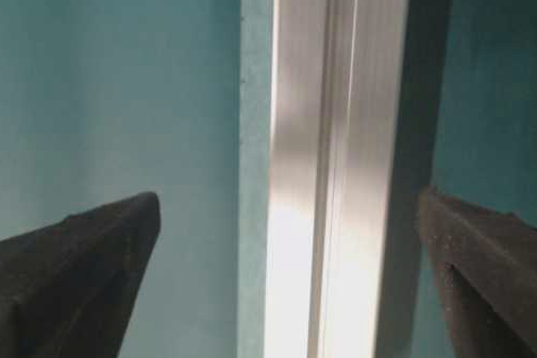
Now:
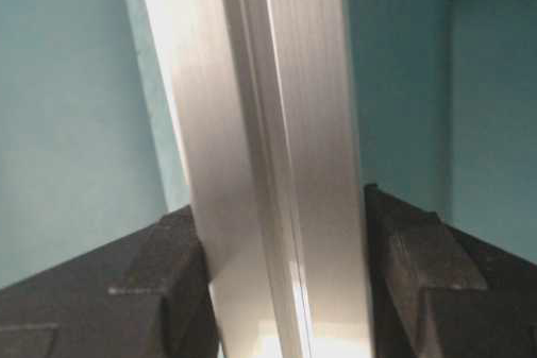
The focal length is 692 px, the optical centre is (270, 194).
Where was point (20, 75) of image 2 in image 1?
[129, 63]
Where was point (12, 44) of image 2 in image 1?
[128, 31]
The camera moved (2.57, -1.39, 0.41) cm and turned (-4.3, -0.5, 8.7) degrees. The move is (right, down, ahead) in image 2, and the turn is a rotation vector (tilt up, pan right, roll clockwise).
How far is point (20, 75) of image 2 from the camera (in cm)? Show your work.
In image 1: (129, 63)
Lens distortion: small
Corrected for the turn = (129, 63) rotated by (4.3, 0.5, -8.7) degrees = (111, 32)
Shift in x = 111 - 20 = 91 px
Pixels from centre = 111 - 270 = -159 px
Depth = (focal length × move right - pixels from centre × move ahead) / shift = (692 × 2.57 - (-159) × 0.41) / 91 = (1778.44 - (-65.19)) / 91 = 1843.63 / 91 = 20.3 cm
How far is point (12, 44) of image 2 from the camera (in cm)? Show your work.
In image 1: (128, 31)
Lens distortion: small
Corrected for the turn = (128, 31) rotated by (4.3, 0.5, -8.7) degrees = (104, -1)
Shift in x = 104 - 12 = 92 px
Pixels from centre = 104 - 270 = -166 px
Depth = (focal length × move right - pixels from centre × move ahead) / shift = (692 × 2.57 - (-166) × 0.41) / 92 = (1778.44 - (-68.06)) / 92 = 1846.5 / 92 = 20.1 cm
